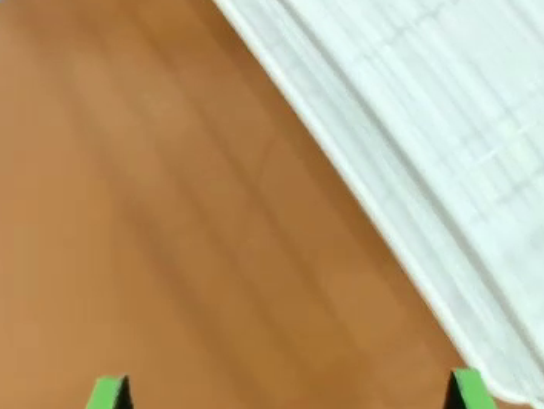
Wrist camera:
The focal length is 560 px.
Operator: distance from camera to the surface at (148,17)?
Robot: Roughly 33.9 cm.
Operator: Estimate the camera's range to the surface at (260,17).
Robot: Roughly 32.8 cm.
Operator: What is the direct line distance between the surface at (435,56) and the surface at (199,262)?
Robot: Roughly 18.1 cm.
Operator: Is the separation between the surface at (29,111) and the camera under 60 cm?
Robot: Yes.
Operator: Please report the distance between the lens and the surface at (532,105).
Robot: Roughly 29.7 cm.
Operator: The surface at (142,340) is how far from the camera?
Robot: Roughly 30.8 cm.
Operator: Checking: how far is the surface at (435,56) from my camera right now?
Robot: Roughly 30.9 cm.
